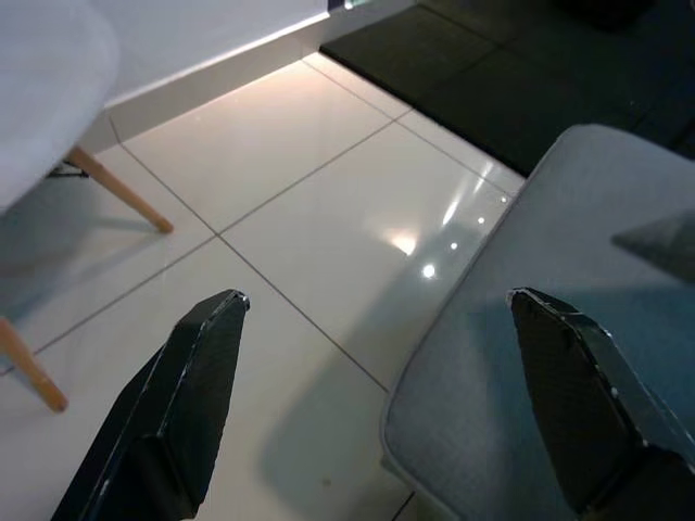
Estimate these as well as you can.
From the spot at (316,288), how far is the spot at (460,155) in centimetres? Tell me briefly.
Estimated: 51.3 centimeters.
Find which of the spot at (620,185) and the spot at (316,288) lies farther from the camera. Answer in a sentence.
The spot at (316,288) is the farther one.
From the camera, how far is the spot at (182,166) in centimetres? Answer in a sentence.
The camera is 95.4 centimeters from the spot at (182,166).
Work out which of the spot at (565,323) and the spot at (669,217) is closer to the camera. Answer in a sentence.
The spot at (565,323) is closest.
